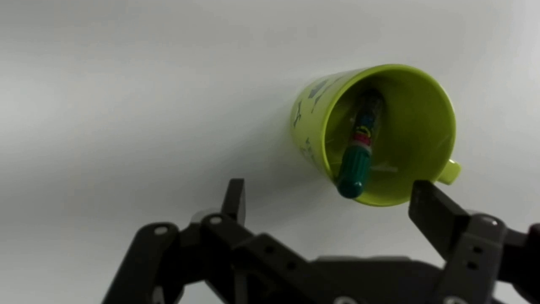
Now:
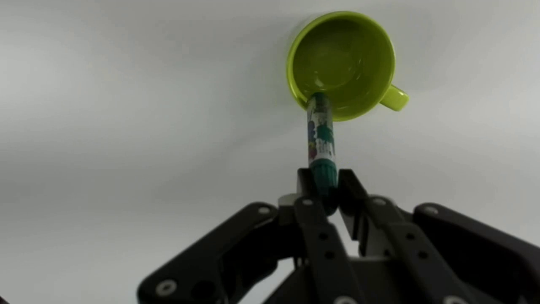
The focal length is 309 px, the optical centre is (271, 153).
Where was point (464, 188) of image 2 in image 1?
hidden
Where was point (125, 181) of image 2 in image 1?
out of view
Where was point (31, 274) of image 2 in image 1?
out of view
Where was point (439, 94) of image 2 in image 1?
[466, 157]
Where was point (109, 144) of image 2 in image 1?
[48, 265]
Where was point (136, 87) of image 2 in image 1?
[91, 181]
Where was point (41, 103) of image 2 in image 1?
out of view
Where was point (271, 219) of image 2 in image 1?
on the gripper
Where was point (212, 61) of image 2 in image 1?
[198, 139]
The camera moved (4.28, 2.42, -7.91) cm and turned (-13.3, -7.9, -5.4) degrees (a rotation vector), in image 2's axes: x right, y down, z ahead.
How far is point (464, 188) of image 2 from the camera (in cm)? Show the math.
Match in image 1: hidden, so can't triangulate
Depth by eye: about 39.8 cm
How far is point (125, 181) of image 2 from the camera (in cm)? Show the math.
Match in image 1: out of view, so can't triangulate
Depth by eye: about 40.7 cm
